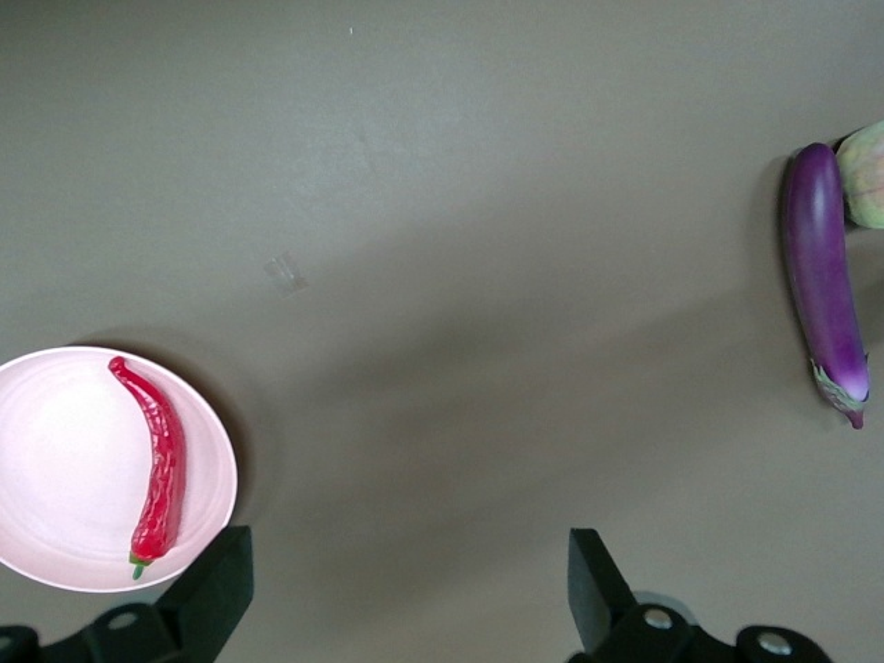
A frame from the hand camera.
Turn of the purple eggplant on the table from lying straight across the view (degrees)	71°
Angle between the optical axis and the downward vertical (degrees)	15°
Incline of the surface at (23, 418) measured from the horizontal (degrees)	10°
